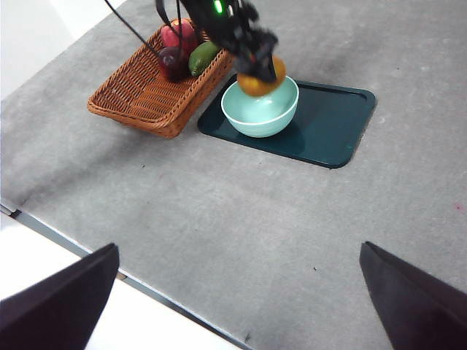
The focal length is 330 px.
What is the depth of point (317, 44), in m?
0.653
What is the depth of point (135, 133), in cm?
60.7
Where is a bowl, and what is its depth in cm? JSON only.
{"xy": [257, 117], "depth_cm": 54.4}
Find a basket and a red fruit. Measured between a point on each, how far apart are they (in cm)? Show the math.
Basket: at (136, 96), depth: about 65.4 cm
Red fruit: at (172, 60), depth: about 61.5 cm
Gap in the image plane: about 9.8 cm
Depth gap = 65.4 - 61.5 = 3.9 cm
Total distance = sqrt(gap in the image plane^2 + depth gap^2) = sqrt(9.8^2 + 3.9^2) = 10.5 cm
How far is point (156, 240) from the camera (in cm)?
45.8
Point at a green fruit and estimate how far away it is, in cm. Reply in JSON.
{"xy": [206, 51], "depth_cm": 61.0}
